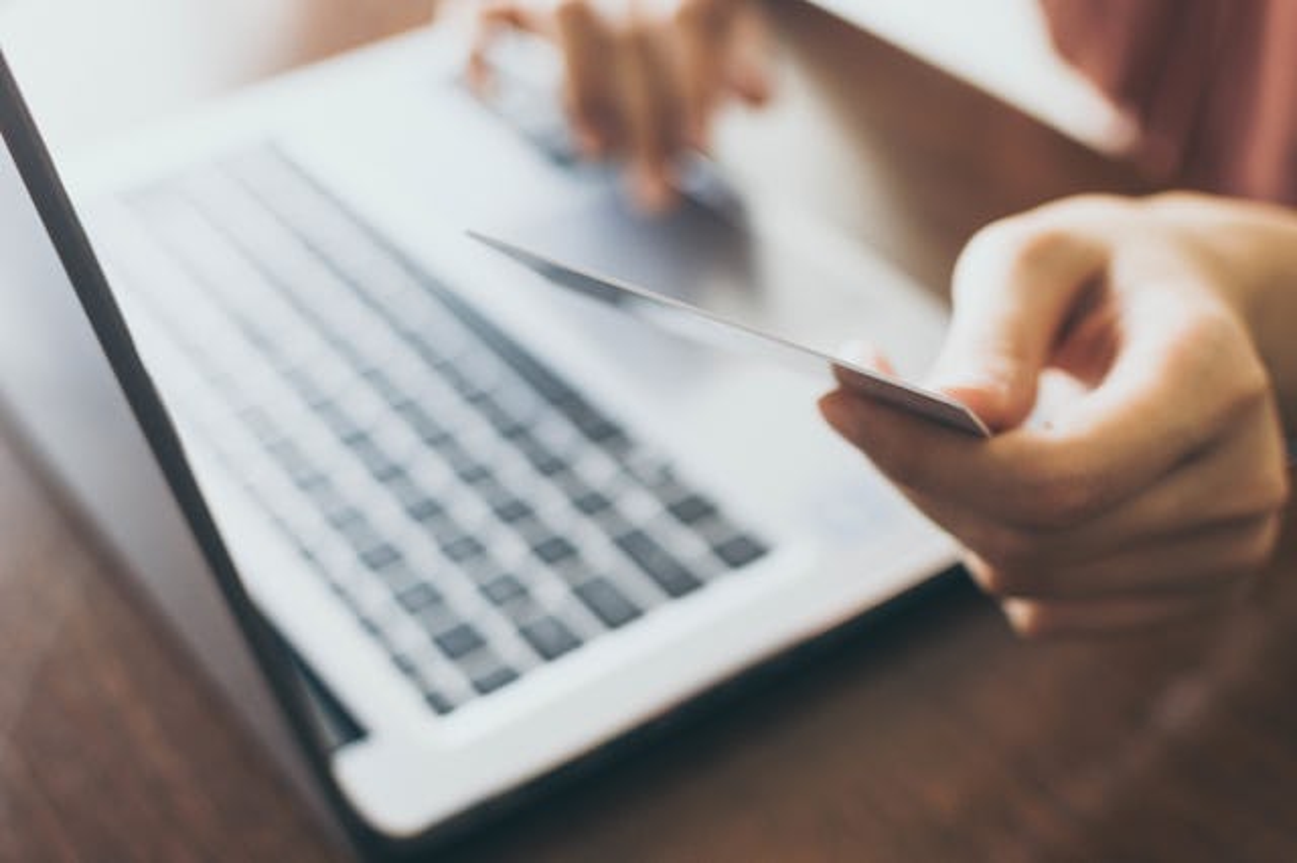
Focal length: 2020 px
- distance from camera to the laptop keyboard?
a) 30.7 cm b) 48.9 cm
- b
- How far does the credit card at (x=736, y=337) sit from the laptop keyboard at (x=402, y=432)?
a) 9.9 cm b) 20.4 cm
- b
